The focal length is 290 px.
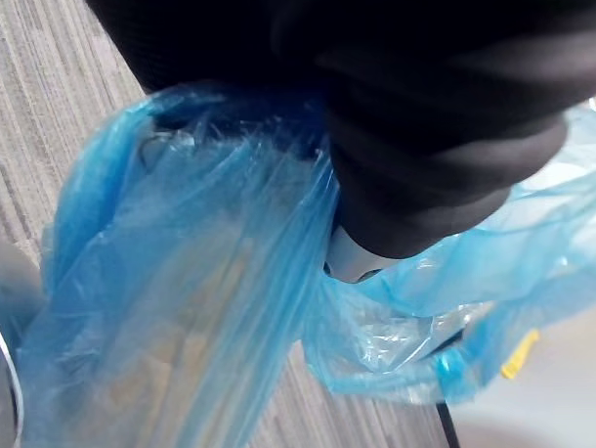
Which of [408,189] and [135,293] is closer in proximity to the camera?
[408,189]

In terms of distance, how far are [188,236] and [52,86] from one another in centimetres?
65.6

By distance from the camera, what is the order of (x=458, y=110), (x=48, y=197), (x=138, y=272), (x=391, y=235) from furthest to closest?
(x=48, y=197) → (x=138, y=272) → (x=391, y=235) → (x=458, y=110)

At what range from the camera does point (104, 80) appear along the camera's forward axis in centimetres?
60.1

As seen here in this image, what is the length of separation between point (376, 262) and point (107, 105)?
691 millimetres

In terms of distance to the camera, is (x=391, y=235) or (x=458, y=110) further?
(x=391, y=235)

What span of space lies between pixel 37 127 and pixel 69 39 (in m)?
0.188

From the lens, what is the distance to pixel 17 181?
498 mm

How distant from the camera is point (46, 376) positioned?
12.0cm

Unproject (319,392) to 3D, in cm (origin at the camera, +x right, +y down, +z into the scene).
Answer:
(6.4, 48.8, 84.7)

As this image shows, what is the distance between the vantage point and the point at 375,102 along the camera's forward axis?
4.8cm

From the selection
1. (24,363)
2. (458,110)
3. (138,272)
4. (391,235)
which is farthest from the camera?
(24,363)

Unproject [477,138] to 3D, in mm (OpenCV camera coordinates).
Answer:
(27, -13, 44)

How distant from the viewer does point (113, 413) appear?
0.124 m

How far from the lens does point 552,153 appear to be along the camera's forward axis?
0.048 m

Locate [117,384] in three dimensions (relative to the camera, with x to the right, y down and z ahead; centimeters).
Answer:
(-5.7, 5.1, 9.5)

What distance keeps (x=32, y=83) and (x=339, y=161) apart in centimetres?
69.7

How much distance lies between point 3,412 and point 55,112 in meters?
0.605

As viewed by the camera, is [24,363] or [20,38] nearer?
[24,363]

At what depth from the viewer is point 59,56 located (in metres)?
0.561

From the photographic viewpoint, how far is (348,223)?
6.8 cm

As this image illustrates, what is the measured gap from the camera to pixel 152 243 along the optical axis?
9.1cm

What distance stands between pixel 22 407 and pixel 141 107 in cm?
13.0
